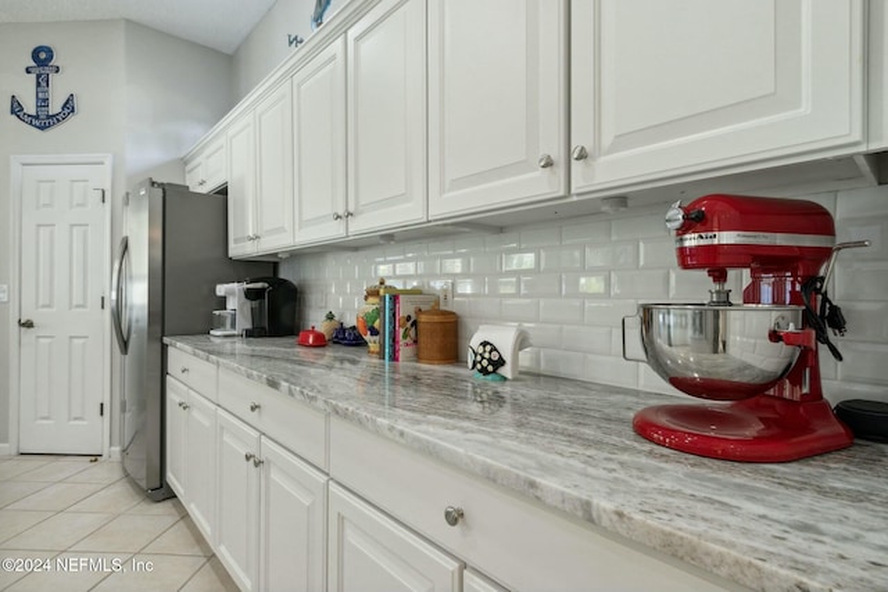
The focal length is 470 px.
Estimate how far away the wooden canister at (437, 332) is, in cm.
167.7
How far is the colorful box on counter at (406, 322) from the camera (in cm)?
174.3
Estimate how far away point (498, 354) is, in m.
1.342
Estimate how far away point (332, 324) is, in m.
2.350
